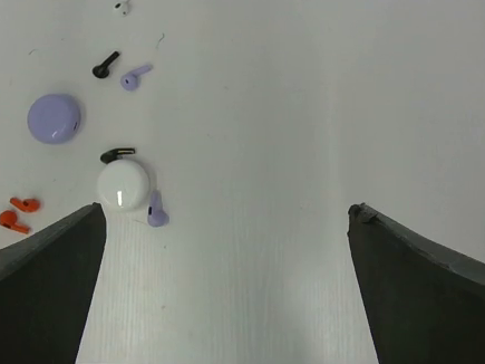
gripper lateral delta to the tiny white earbud seen at (123, 7) (inches)	left 4.1
estimated depth of the tiny white earbud seen at (123, 7) (inches)	17.2
